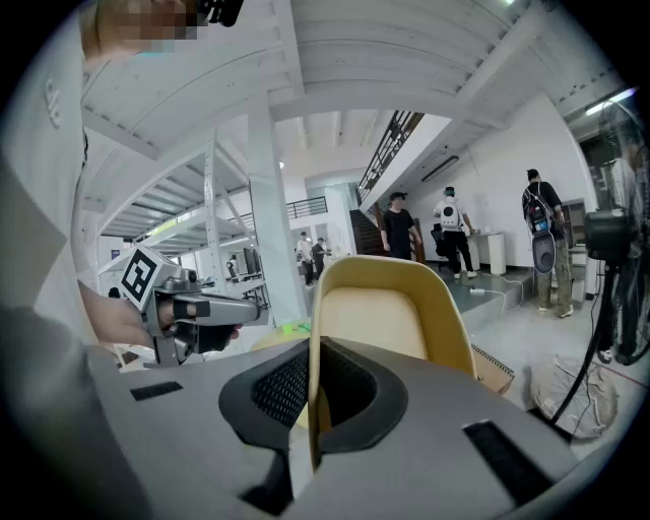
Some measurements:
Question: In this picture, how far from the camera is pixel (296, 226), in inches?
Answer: Approximately 228.9 in.

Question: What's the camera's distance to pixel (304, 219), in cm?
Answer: The depth is 579.9 cm.

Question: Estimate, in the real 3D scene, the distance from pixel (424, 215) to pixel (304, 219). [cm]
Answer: My estimate is 413.9 cm.

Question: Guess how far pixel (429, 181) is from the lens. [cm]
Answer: Around 334.1 cm.

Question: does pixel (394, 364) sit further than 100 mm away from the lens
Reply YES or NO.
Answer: NO.

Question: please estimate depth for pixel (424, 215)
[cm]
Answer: That's 389.7 cm.

